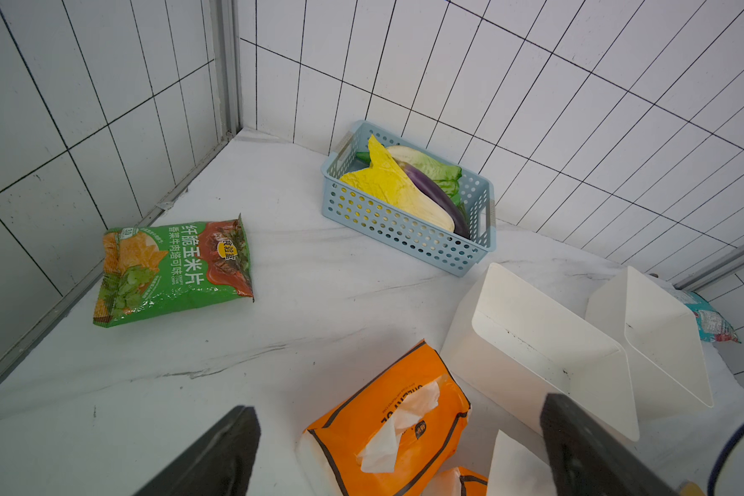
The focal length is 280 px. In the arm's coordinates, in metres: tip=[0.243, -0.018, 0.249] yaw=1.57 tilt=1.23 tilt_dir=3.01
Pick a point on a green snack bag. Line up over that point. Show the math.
Green snack bag: pixel (173, 272)
Where the gripper would land: (295, 487)
Offset right in the image ≈ -0.166 m
Offset up in the image ≈ 0.164 m
Image right, in the arm's axes = (cos(yaw), sin(yaw)) = (cos(1.57), sin(1.57)) = (0.001, 1.000)
Image up, in the arm's axes = (-sin(yaw), cos(yaw)) = (-1.000, 0.001)
Move = offset right × image right + offset up × image up = -0.166 × (0.001, 1.000) + 0.164 × (-1.000, 0.001) = (-0.164, -0.166) m
Target = tip + move = (0.243, -0.018) + (-0.164, -0.166) = (0.079, -0.184) m
Distance to move = √((-0.164)² + (-0.166)²) = 0.233 m
Already lined up (within 0.02 m)? 0.233 ≥ 0.02, so no
